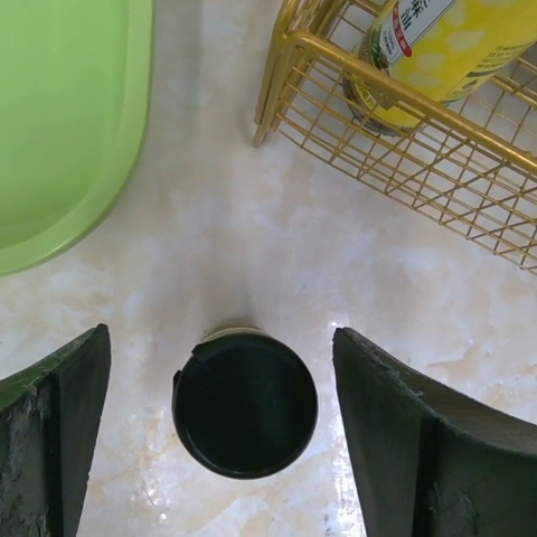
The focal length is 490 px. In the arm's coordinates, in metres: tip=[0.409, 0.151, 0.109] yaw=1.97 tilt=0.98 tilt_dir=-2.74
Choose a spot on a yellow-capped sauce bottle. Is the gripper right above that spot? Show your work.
Yellow-capped sauce bottle: pixel (440, 44)
Where the gripper would land: (221, 338)
Error right in the picture: about 0.062 m
Error up in the picture: about 0.085 m
Picture right, in the arm's axes = (cos(yaw), sin(yaw)) = (cos(1.97), sin(1.97)) = (-0.389, 0.921)
Picture up, in the arm's axes = (-sin(yaw), cos(yaw)) = (-0.921, -0.389)
Move = error right * picture right + error up * picture up = 0.062 * (-0.389, 0.921) + 0.085 * (-0.921, -0.389) = (-0.102, 0.024) m
New position = tip + move = (0.409, 0.151) + (-0.102, 0.024) = (0.307, 0.175) m
Distance to move = sqrt((-0.102)^2 + 0.024^2) = 0.105 m
Lined up (within 0.02 m)? 0.105 >= 0.02, so no
